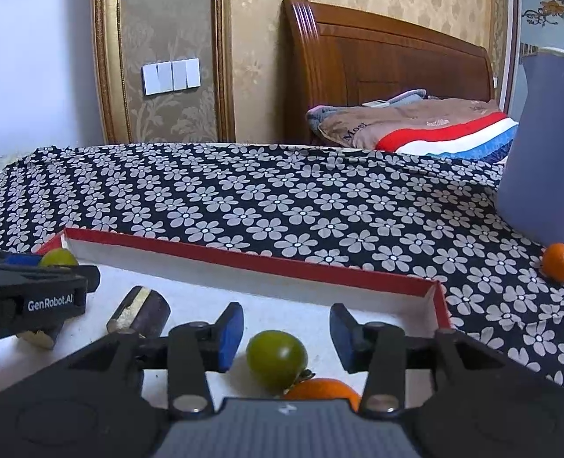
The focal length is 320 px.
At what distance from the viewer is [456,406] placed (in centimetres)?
5.0

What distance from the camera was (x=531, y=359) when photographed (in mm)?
175

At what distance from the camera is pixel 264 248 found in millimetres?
300

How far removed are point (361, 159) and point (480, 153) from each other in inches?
37.79

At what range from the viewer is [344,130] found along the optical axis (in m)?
0.952

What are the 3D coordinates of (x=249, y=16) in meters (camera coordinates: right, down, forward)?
(-0.114, -0.720, 0.935)

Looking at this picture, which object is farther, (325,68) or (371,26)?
(371,26)

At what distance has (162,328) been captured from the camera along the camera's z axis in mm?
198

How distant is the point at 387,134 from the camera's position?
0.903 meters

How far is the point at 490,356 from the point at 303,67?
3.695 feet

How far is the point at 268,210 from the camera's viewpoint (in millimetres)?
361

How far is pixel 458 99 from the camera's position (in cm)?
144.9

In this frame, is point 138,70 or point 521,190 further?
point 138,70

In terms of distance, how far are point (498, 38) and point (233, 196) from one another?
280.5 cm

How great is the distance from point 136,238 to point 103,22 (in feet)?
2.574

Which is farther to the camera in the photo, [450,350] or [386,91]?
[386,91]

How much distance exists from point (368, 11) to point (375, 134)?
2.495 ft

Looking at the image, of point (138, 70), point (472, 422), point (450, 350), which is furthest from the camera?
point (138, 70)

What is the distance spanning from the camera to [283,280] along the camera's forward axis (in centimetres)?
23.0

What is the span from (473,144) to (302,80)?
2.351 feet

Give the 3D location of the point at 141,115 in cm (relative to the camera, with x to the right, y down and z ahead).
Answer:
(-41.5, -33.4, 86.0)

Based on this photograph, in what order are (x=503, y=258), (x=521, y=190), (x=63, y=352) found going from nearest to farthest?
1. (x=63, y=352)
2. (x=503, y=258)
3. (x=521, y=190)

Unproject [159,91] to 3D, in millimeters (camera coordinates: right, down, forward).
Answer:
(-362, -403, 855)
